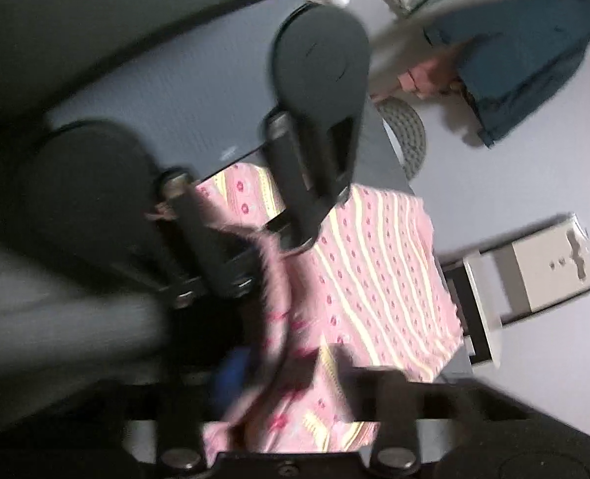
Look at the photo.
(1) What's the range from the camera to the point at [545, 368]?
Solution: The point at [545, 368] sits about 138 centimeters away.
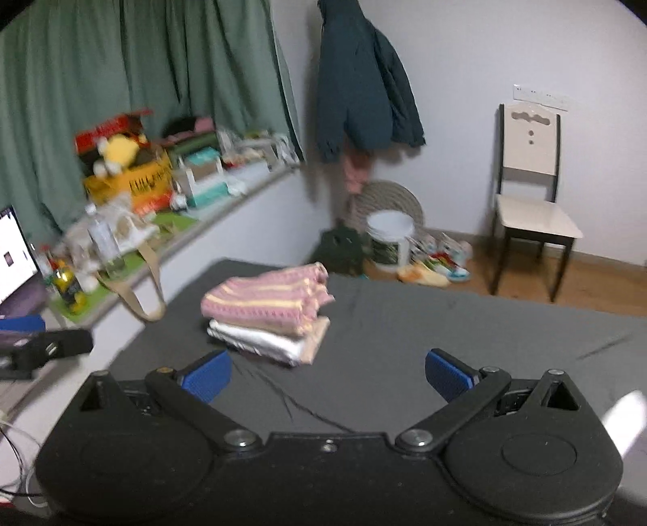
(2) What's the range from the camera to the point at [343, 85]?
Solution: The point at [343, 85] sits about 108 centimeters away.
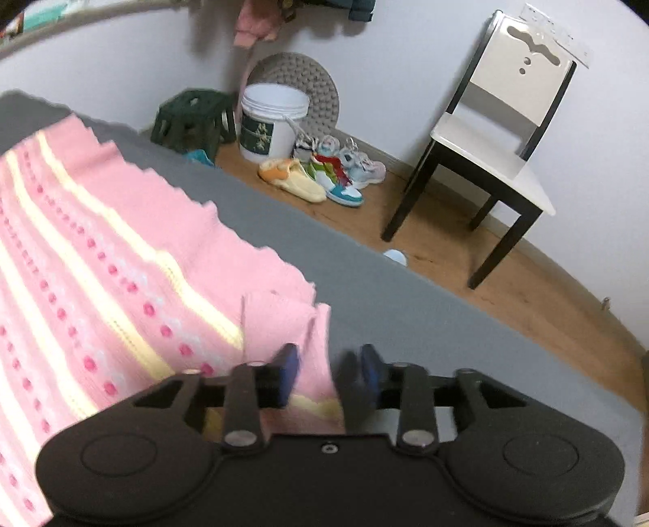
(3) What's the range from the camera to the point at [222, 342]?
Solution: The point at [222, 342] sits about 15 centimeters away.
